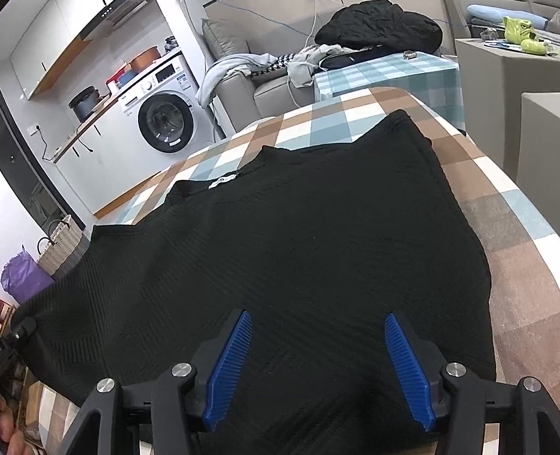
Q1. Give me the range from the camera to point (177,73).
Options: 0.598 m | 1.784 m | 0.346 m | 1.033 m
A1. 1.784 m

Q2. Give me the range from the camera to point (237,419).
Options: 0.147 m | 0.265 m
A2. 0.147 m

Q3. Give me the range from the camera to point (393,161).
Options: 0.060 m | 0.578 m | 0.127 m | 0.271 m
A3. 0.271 m

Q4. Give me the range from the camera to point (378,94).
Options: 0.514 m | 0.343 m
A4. 0.514 m

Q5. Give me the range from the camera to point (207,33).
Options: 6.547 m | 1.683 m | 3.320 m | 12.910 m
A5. 1.683 m

